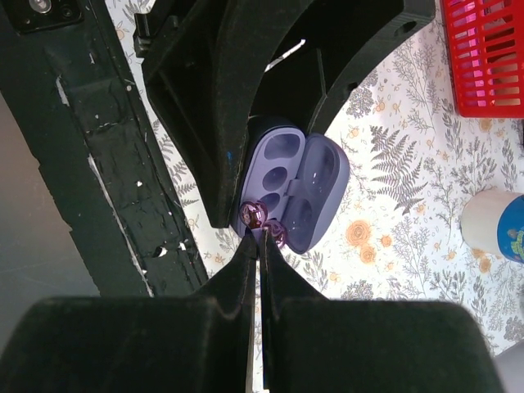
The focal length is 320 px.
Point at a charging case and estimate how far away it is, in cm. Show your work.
Pixel: (297, 173)
Endpoints: (245, 172), (340, 201)
Size in the image = √((340 - 245)² + (201 - 172)²) = 99 px
Actual size ≈ 4.5 cm
Depth = focal length × actual size / size in the image = 320 × 4.5 / 99 = 14.5 cm
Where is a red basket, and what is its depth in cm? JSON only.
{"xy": [485, 29], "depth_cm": 43.9}
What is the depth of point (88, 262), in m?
0.389
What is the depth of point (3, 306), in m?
0.369
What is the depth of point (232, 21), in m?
0.087
